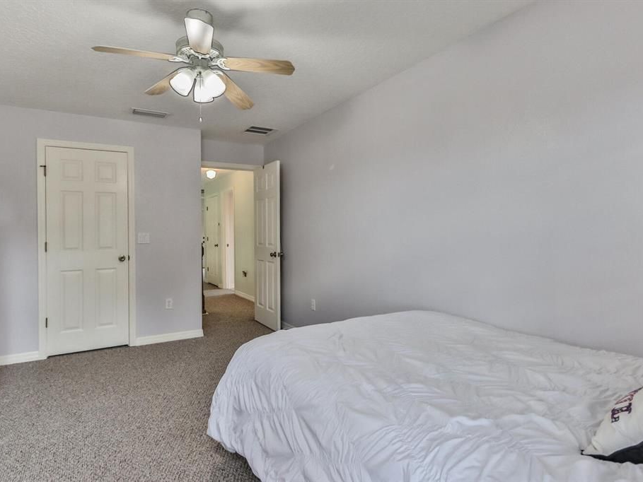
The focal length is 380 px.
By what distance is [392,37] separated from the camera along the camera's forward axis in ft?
7.69

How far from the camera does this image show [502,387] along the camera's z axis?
1.31 meters

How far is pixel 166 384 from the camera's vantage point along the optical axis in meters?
3.02

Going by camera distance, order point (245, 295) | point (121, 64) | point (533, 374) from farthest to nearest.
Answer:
point (245, 295), point (121, 64), point (533, 374)

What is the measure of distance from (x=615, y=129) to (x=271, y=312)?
148 inches

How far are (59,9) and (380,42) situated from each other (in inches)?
70.1

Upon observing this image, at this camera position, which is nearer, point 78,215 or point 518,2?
point 518,2

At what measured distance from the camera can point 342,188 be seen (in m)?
3.58

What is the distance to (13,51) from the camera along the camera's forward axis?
98.0 inches

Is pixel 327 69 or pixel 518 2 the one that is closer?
pixel 518 2

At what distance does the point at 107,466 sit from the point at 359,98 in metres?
3.09

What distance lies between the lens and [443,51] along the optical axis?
2.51 m

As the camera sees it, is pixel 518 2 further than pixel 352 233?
No

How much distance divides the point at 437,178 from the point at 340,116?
139cm

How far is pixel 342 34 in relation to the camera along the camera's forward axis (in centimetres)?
229

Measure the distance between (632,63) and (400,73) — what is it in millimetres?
1538

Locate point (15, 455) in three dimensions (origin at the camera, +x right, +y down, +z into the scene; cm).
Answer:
(-162, 114, 209)

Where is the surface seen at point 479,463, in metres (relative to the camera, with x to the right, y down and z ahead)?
(0.38, 0.53, 0.91)

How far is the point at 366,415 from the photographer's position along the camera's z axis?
3.84 ft

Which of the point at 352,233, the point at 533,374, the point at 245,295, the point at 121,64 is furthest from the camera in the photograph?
the point at 245,295

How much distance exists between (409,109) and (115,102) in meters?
2.58

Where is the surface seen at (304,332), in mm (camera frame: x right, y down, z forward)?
(-86, 476, 2002)

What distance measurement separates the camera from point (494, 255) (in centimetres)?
222
